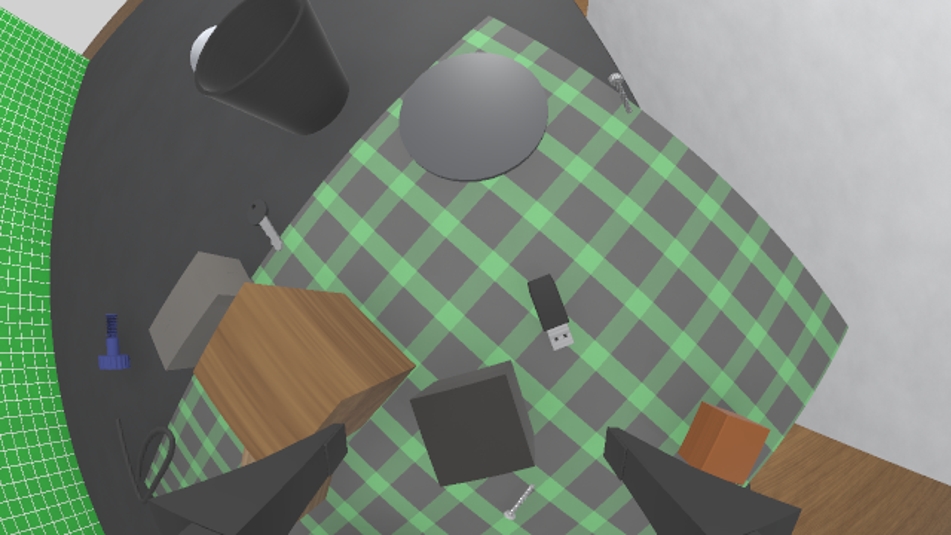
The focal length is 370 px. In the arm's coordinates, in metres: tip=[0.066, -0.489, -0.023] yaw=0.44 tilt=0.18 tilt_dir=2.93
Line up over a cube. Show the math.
Cube: pixel (476, 425)
Going straight down, the gripper lands at: (487, 419)
Offset right in the picture ≈ -0.005 m
Offset up in the picture ≈ -0.003 m
Picture right, in the arm's axes = (cos(yaw), sin(yaw)) = (cos(0.44), sin(0.44)) = (0.905, 0.426)
Picture up, in the arm's axes = (-sin(yaw), cos(yaw)) = (-0.426, 0.905)
Move = offset right · picture right + offset up · picture up = -0.005 · (0.905, 0.426) + (-0.003) · (-0.426, 0.905) = (-0.003, -0.005) m
Goal = tip + move = (0.066, -0.489) + (-0.003, -0.005) = (0.063, -0.494) m
Length of the move = √((-0.003)² + (-0.005)²) = 0.006 m
Lined up to begin with (within 0.02 m)? 0.006 < 0.02, so yes
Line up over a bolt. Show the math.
Bolt: pixel (520, 501)
Going straight down, the gripper lands at: (487, 419)
Offset right in the picture ≈ 0.016 m
Offset up in the picture ≈ -0.067 m
Picture right, in the arm's axes = (cos(yaw), sin(yaw)) = (cos(0.44), sin(0.44)) = (0.905, 0.426)
Picture up, in the arm's axes = (-sin(yaw), cos(yaw)) = (-0.426, 0.905)
Move = offset right · picture right + offset up · picture up = 0.016 · (0.905, 0.426) + (-0.067) · (-0.426, 0.905) = (0.043, -0.054) m
Goal = tip + move = (0.066, -0.489) + (0.043, -0.054) = (0.109, -0.543) m
Length of the move = √(0.043² + (-0.054)²) = 0.069 m
Lined up to begin with (within 0.02 m)? 0.069 ≥ 0.02, so no
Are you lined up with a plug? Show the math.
Plug: pixel (550, 311)
Going straight down, the gripper lands at: (487, 419)
Offset right in the picture ≈ 0.030 m
Offset up in the picture ≈ 0.049 m
Picture right, in the arm's axes = (cos(yaw), sin(yaw)) = (cos(0.44), sin(0.44)) = (0.905, 0.426)
Picture up, in the arm's axes = (-sin(yaw), cos(yaw)) = (-0.426, 0.905)
Move = offset right · picture right + offset up · picture up = 0.030 · (0.905, 0.426) + 0.049 · (-0.426, 0.905) = (0.006, 0.057) m
Goal = tip + move = (0.066, -0.489) + (0.006, 0.057) = (0.072, -0.432) m
Length of the move = √(0.006² + 0.057²) = 0.057 m
Lined up (within 0.02 m)? 0.057 ≥ 0.02, so no
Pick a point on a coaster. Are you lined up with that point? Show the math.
Coaster: pixel (473, 116)
Going straight down, the gripper lands at: (487, 419)
Offset right in the picture ≈ -0.015 m
Offset up in the picture ≈ 0.170 m
Picture right, in the arm's axes = (cos(yaw), sin(yaw)) = (cos(0.44), sin(0.44)) = (0.905, 0.426)
Picture up, in the arm's axes = (-sin(yaw), cos(yaw)) = (-0.426, 0.905)
Move = offset right · picture right + offset up · picture up = -0.015 · (0.905, 0.426) + 0.170 · (-0.426, 0.905) = (-0.086, 0.147) m
Goal = tip + move = (0.066, -0.489) + (-0.086, 0.147) = (-0.020, -0.342) m
Length of the move = √((-0.086)² + 0.147²) = 0.170 m
Lined up (within 0.02 m)? 0.170 ≥ 0.02, so no
